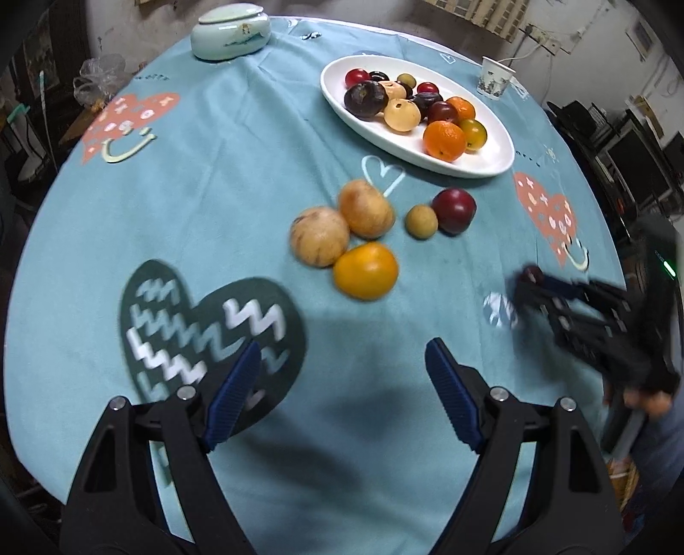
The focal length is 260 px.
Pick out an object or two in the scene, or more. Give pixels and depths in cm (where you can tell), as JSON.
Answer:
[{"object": "white oval plate", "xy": [496, 154], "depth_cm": 26.6}, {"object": "paper cup", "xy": [493, 77], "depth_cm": 33.9}, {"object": "small tan fruit", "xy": [421, 221], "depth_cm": 19.7}, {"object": "red plum", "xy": [454, 209], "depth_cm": 19.7}, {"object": "lidded pale green ceramic jar", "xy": [229, 31]}, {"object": "teal tablecloth", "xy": [213, 192], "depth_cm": 18.9}]

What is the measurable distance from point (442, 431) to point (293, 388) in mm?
110

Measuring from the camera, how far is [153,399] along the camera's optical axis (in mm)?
125

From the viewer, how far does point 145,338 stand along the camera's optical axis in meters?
0.14

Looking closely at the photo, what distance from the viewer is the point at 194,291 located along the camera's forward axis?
15.7 cm

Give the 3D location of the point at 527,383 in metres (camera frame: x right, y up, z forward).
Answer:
(0.169, -0.102, 0.179)

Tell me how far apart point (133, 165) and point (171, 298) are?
0.16 m

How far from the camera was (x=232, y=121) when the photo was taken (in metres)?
0.22

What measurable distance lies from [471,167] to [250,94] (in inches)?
10.63

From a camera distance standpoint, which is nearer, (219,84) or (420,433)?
(420,433)

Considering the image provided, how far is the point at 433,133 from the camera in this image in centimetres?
21.9

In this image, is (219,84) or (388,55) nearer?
(219,84)

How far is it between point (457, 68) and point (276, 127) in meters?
0.47

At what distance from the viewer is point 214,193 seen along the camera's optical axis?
0.19m

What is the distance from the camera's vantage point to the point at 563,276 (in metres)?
0.24

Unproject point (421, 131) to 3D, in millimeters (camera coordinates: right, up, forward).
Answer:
(92, 162, 264)

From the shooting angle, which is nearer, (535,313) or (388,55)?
(535,313)

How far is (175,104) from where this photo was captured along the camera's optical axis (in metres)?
0.22
